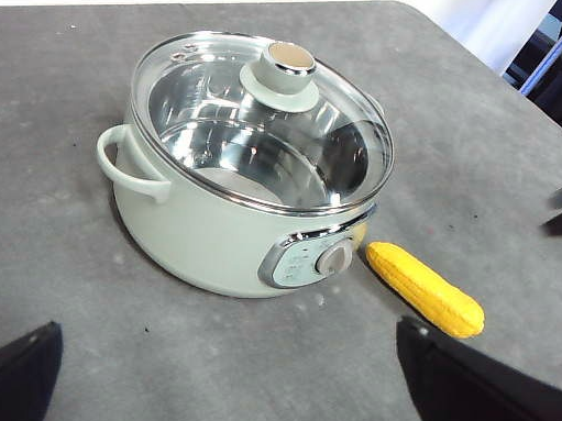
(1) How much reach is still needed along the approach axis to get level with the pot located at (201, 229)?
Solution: 25.2 cm
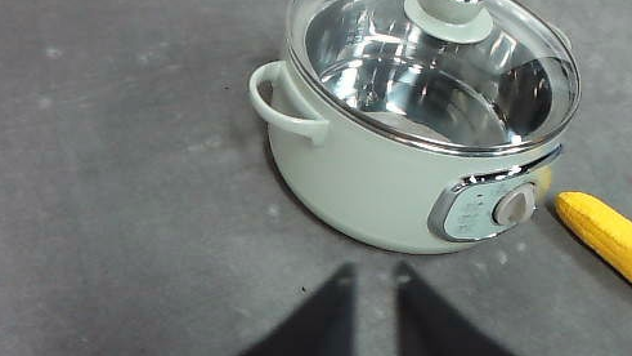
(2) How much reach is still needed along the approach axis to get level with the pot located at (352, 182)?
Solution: 27.4 cm
